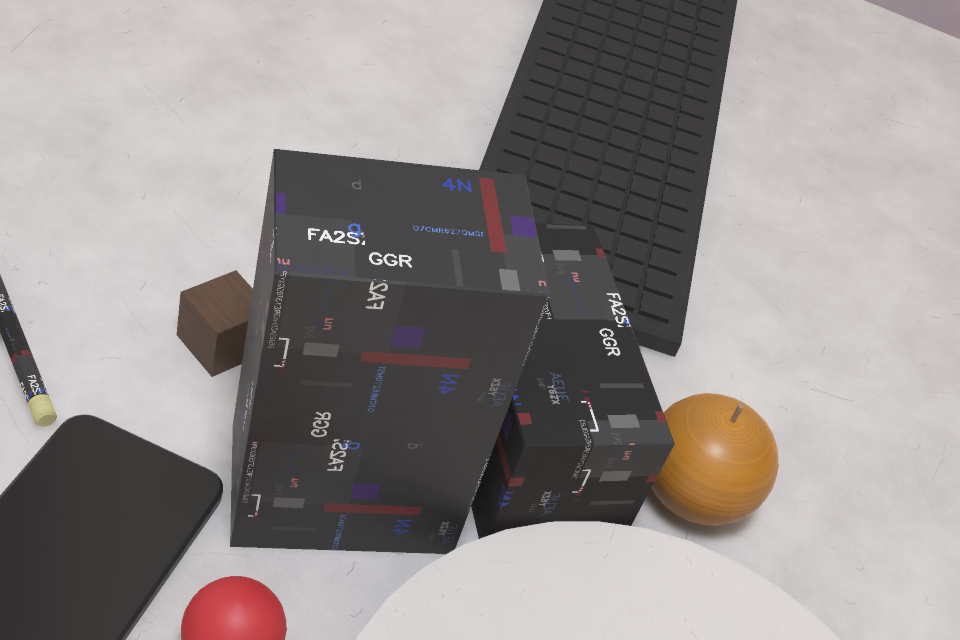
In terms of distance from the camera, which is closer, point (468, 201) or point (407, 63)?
point (468, 201)

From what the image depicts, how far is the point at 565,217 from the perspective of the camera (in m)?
0.723

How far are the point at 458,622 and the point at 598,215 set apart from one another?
27.7cm

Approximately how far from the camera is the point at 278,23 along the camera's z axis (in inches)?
32.15

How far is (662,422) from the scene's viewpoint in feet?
1.805

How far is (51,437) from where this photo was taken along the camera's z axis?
0.559m

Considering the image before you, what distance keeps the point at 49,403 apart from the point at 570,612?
0.791ft

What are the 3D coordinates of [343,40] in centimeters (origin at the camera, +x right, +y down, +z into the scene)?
(-8.5, -17.4, 82.0)

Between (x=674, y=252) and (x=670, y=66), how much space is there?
7.06 inches

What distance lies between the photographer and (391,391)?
1.601 feet

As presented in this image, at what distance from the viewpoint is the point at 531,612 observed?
1.805ft

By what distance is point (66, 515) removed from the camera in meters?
0.534

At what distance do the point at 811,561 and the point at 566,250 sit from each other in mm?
185

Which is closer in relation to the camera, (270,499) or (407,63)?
(270,499)

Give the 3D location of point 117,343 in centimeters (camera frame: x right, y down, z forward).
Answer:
(-16.9, 1.1, 61.2)

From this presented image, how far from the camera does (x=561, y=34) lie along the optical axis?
2.787 ft

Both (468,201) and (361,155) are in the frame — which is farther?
(361,155)
